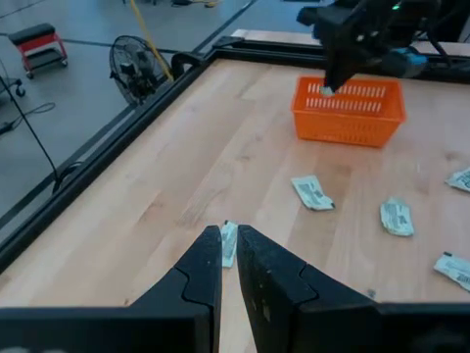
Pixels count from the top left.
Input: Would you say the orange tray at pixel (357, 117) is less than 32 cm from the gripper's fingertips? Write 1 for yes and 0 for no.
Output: 0
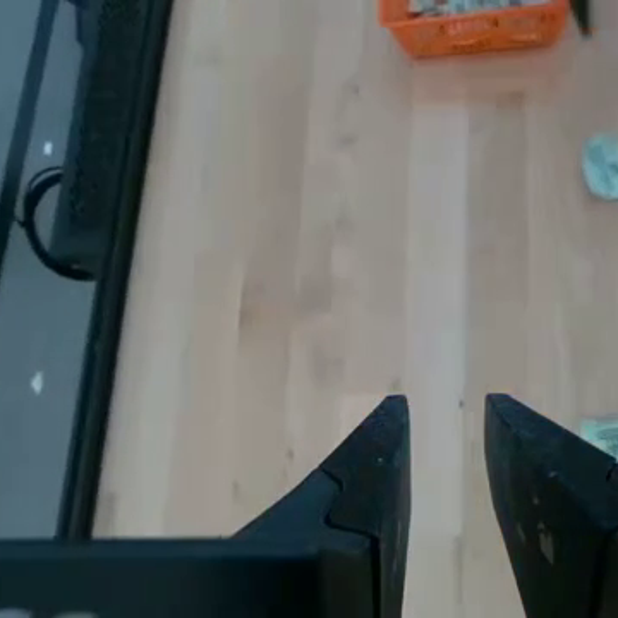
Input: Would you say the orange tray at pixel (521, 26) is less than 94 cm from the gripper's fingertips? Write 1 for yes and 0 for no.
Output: 1
